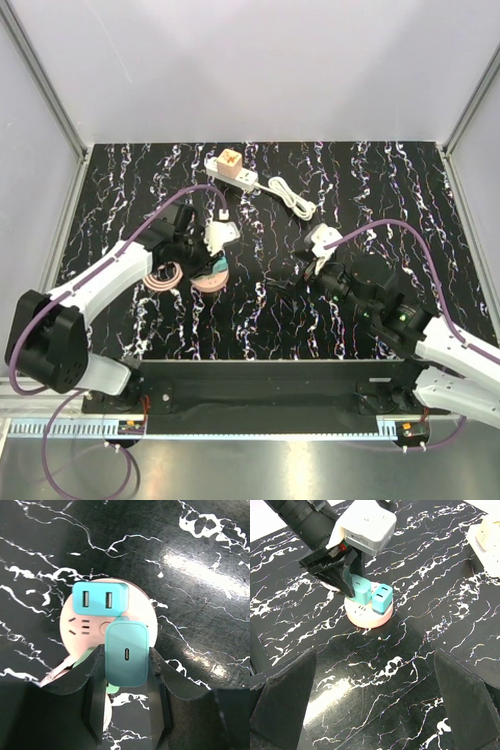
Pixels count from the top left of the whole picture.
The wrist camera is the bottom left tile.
Q: What's the actual width across the teal plug @ x=126, y=640? Use mm.
A: approximately 27 millimetres
Q: Check the length of the teal plug @ x=126, y=640. Use mm.
A: approximately 42 millimetres
Q: checking depth order, the pink round socket @ x=75, y=625 or the teal plug @ x=126, y=640 nearer the camera?
A: the teal plug
